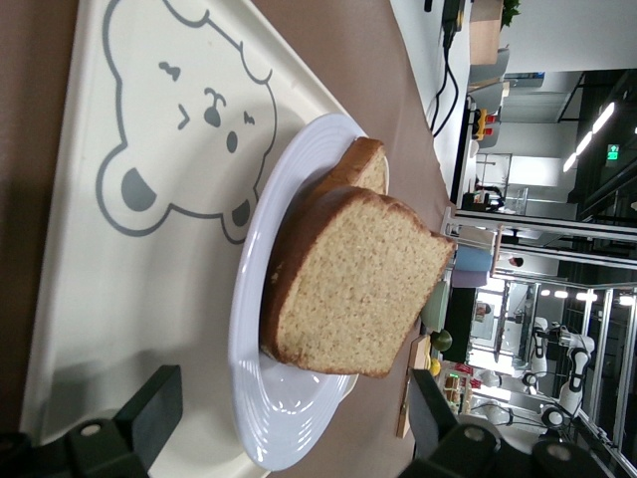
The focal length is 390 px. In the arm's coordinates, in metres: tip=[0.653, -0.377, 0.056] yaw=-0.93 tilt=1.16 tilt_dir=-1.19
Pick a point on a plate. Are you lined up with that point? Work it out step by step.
Plate: pixel (286, 403)
Spot straight below the gripper: (247, 374)
Error right in the image: about 0.054 m
Error up in the image: about -0.064 m
Image right, in the arm's axes = (cos(yaw), sin(yaw)) = (cos(-0.93), sin(-0.93)) = (0.598, -0.802)
Image up, in the arm's axes = (-sin(yaw), cos(yaw)) = (0.802, 0.598)
Move = error right * image right + error up * image up = 0.054 * (0.598, -0.802) + (-0.064) * (0.802, 0.598) = (-0.019, -0.082) m
New position = tip + move = (0.653, -0.377) + (-0.019, -0.082) = (0.634, -0.459) m
Length of the move = sqrt((-0.019)^2 + (-0.082)^2) = 0.084 m
Lined up (within 0.02 m)? 0.084 >= 0.02, so no
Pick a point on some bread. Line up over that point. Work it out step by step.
Bread: pixel (350, 279)
Spot straight below the gripper: (247, 374)
Error right in the image: about 0.069 m
Error up in the image: about 0.024 m
Image right, in the arm's axes = (cos(yaw), sin(yaw)) = (cos(-0.93), sin(-0.93)) = (0.598, -0.802)
Image up, in the arm's axes = (-sin(yaw), cos(yaw)) = (0.802, 0.598)
Move = error right * image right + error up * image up = 0.069 * (0.598, -0.802) + 0.024 * (0.802, 0.598) = (0.061, -0.041) m
New position = tip + move = (0.653, -0.377) + (0.061, -0.041) = (0.714, -0.418) m
Length of the move = sqrt(0.061^2 + (-0.041)^2) = 0.073 m
Lined up before moving (within 0.02 m)? 0.073 >= 0.02, so no
